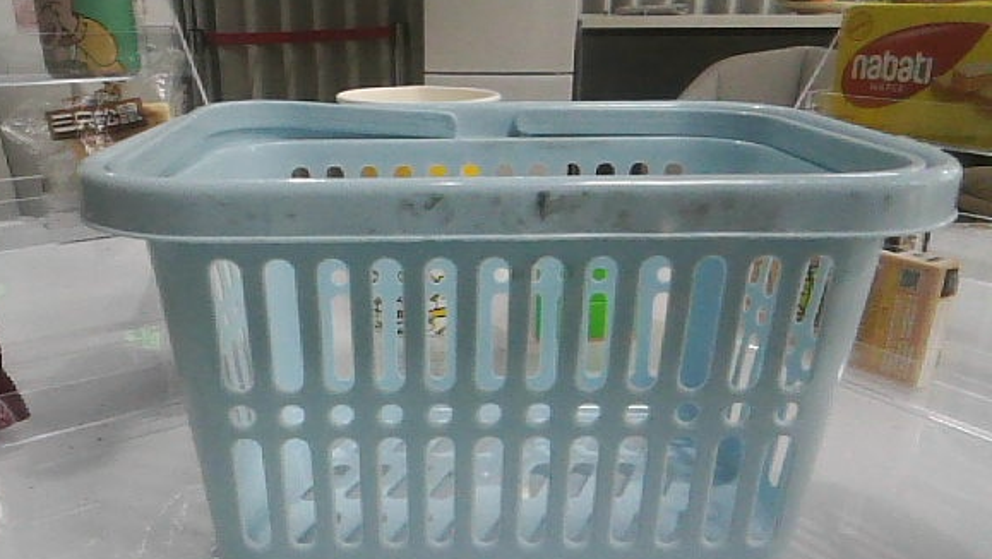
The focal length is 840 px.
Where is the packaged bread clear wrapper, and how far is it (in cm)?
(47, 127), 54.6 cm
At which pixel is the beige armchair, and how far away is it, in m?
(794, 76), 1.629 m
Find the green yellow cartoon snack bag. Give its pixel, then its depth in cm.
(84, 28), 58.5 cm
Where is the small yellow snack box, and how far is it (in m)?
(896, 324), 0.539 m
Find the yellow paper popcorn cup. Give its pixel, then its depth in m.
(377, 96), 0.668 m
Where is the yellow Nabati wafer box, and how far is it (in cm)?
(924, 69), 58.3 cm
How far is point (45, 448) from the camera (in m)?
0.493
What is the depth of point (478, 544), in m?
0.355
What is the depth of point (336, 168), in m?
0.475
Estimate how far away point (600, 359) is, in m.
0.314
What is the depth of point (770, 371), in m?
0.318
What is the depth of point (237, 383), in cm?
32.0
